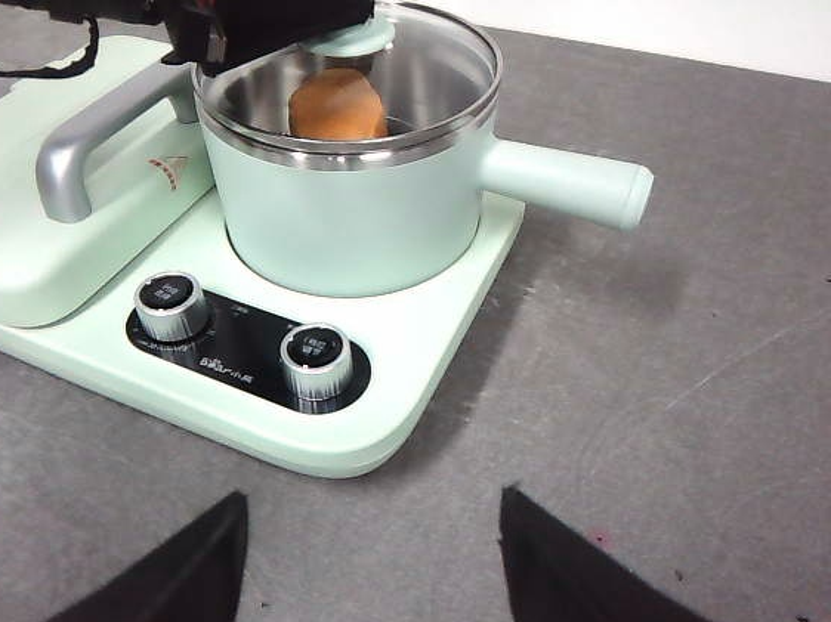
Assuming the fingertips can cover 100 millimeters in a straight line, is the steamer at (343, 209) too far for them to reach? Yes.
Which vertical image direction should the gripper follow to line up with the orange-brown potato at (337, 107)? up
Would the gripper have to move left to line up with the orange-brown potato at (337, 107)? Yes.
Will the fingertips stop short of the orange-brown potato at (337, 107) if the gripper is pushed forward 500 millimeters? No.
